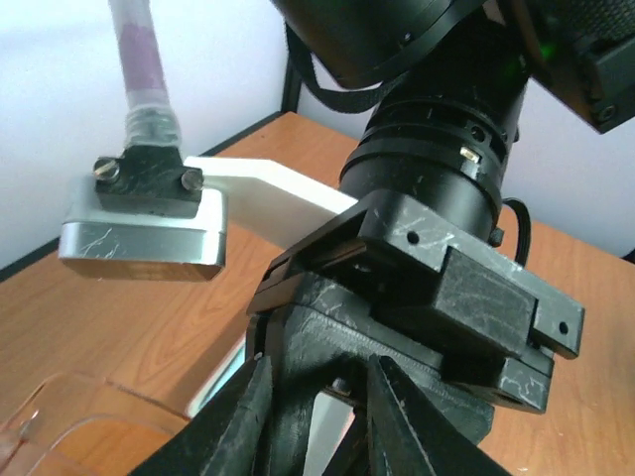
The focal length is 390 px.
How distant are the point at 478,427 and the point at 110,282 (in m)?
0.432

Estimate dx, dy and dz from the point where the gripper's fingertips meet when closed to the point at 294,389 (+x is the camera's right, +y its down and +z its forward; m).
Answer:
(-0.006, 0.001, -0.004)

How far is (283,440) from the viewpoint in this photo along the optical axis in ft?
0.296

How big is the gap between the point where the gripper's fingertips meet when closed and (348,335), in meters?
0.013

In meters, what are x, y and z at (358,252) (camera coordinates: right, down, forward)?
(0.010, 0.003, 0.088)

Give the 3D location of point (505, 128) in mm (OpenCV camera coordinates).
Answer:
(66, -39, 134)

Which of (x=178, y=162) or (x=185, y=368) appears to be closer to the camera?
(x=178, y=162)

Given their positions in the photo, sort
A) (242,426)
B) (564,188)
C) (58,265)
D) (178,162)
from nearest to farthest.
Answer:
(242,426) → (178,162) → (58,265) → (564,188)

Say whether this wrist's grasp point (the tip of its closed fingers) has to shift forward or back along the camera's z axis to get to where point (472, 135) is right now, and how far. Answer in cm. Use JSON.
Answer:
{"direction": "forward", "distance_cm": 3.5}

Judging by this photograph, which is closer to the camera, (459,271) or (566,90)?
(459,271)

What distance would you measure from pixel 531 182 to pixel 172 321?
25.79 inches

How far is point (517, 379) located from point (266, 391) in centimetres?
5.9

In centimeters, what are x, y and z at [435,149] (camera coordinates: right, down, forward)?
(3.8, -2.8, 12.1)

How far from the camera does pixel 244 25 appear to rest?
24.42 inches

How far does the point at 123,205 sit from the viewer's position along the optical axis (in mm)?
91

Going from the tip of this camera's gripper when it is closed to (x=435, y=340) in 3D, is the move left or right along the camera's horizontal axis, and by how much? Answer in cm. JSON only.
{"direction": "right", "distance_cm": 2.9}

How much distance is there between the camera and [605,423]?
0.426 metres

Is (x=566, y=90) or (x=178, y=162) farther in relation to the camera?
(x=566, y=90)

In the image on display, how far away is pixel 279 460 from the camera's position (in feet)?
0.294

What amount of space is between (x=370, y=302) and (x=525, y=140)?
70.7 cm

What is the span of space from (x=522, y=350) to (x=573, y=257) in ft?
2.207

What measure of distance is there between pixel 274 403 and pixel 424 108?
0.104 metres

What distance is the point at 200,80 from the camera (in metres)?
0.593

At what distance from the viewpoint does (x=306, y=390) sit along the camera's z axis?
0.092 metres

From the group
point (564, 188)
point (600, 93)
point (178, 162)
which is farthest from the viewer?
point (564, 188)

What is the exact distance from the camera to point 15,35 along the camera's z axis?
1.150ft

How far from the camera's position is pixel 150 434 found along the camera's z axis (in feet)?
1.098
